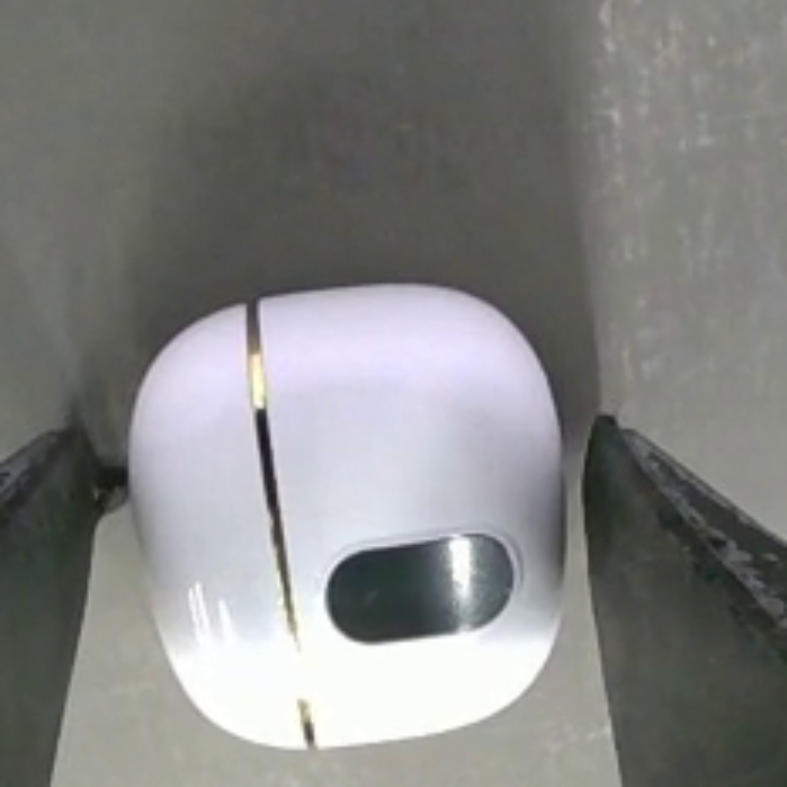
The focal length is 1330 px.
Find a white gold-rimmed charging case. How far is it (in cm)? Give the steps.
Position in the image: (346, 450)
Edge pixels: (323, 291), (379, 740)
Apparent size = sqrt((379 - 323)^2 + (740 - 291)^2) = 452 px
True size: about 4.9 cm
Distance from the camera = focal length * true size / apparent size = 1330 * 4.9 / 452 = 14.4 cm
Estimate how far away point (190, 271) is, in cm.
14.2
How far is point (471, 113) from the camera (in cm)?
13.6
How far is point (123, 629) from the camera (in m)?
0.163
